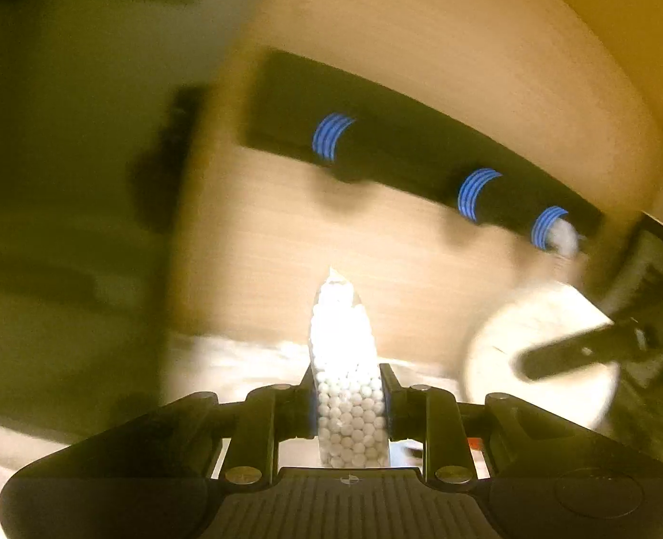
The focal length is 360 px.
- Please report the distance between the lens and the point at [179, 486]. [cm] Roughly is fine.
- ~5 cm
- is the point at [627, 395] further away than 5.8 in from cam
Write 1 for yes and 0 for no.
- 1
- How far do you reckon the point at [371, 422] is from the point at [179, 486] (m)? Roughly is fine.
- ~0.07 m
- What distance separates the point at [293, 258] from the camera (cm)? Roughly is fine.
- ~35 cm
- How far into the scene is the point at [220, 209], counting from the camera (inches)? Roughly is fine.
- ~12 in
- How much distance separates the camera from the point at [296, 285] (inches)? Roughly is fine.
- ~14 in
